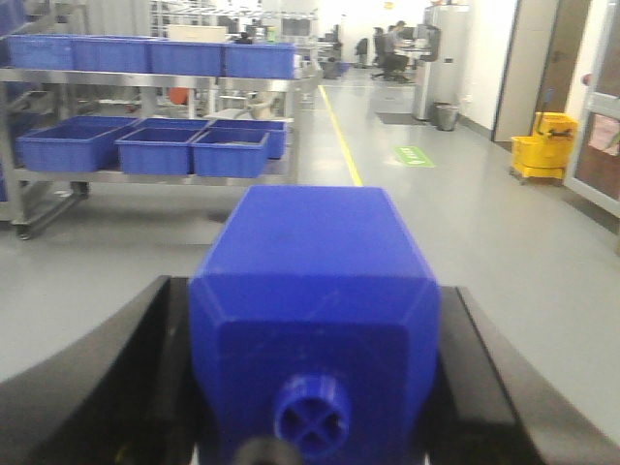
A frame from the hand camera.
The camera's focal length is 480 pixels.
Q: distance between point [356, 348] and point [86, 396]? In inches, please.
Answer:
1.6 inches
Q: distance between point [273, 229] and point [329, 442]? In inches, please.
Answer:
1.7 inches
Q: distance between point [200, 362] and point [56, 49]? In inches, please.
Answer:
99.4 inches
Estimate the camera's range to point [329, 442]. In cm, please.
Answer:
7.8 centimeters
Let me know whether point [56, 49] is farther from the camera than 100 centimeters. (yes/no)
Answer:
Yes
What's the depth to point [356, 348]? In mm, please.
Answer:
77 millimeters
